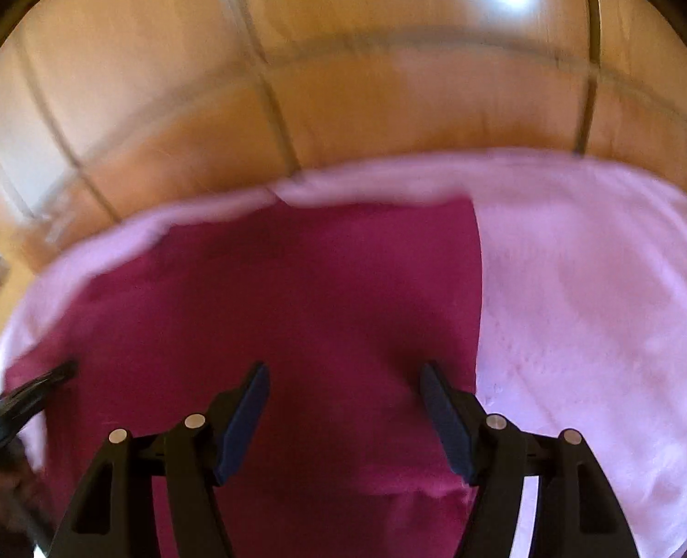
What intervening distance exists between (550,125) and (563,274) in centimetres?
22.2

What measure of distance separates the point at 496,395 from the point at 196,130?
1.381ft

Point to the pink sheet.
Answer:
(596, 310)

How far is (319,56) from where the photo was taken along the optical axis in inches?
9.12

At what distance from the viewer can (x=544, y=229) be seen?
0.19m

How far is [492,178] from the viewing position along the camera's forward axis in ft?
0.78

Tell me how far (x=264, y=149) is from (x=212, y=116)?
3.34 inches

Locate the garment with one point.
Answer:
[298,310]

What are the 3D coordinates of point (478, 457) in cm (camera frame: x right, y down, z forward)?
(3.8, 5.0, 6.3)

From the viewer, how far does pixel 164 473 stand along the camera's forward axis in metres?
0.06

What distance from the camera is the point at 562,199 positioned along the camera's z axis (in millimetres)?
204

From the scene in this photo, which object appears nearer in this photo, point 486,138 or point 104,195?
point 486,138

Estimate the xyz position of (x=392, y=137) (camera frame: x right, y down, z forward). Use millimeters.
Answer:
(58, -170, 311)

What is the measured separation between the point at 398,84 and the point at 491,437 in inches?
12.47

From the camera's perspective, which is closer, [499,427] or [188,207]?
[499,427]

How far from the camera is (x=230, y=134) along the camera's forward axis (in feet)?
1.04

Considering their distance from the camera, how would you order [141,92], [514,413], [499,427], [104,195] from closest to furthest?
[499,427], [514,413], [141,92], [104,195]

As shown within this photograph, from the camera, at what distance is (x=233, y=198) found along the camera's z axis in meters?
0.32

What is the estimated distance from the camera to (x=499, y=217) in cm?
20.6
